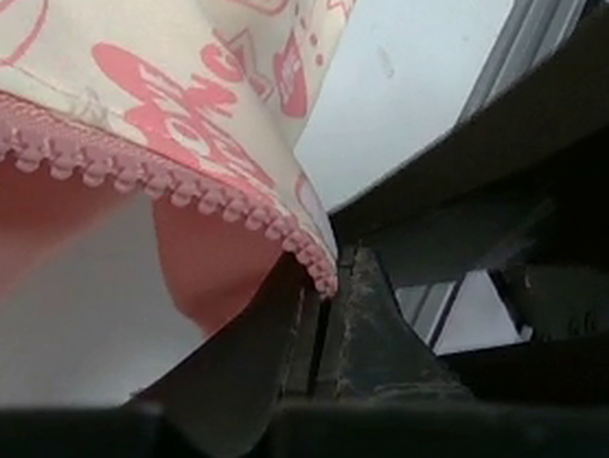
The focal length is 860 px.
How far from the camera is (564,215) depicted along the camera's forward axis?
15.3cm

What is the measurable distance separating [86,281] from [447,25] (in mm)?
216

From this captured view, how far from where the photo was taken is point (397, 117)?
35.5cm

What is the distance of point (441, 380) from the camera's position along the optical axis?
88mm

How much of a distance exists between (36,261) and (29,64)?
0.117 metres

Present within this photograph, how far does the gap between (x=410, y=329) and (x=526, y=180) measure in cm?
4.8

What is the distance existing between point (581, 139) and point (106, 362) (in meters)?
0.165

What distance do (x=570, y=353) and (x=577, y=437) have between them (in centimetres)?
10.2

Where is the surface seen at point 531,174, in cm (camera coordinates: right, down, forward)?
(3.7, -0.9, 13.8)

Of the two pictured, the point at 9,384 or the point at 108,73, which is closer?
the point at 108,73

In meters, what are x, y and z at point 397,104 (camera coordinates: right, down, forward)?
(0.039, -0.052, 0.355)

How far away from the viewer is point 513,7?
16.99 inches

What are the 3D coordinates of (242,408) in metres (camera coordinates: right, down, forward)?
(-0.006, 0.016, 0.081)

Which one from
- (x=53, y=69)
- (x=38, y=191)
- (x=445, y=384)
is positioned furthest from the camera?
(x=38, y=191)

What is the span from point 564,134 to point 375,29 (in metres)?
0.220

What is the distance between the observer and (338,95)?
32.5 centimetres

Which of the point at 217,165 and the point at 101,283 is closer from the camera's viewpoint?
the point at 217,165

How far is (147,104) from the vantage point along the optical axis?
0.120 m

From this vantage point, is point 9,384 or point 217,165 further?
point 9,384

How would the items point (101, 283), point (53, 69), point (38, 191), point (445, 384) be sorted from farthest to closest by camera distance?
point (101, 283)
point (38, 191)
point (53, 69)
point (445, 384)

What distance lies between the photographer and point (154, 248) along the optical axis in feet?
0.850

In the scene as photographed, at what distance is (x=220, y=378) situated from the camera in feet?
0.295

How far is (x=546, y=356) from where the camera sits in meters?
0.133
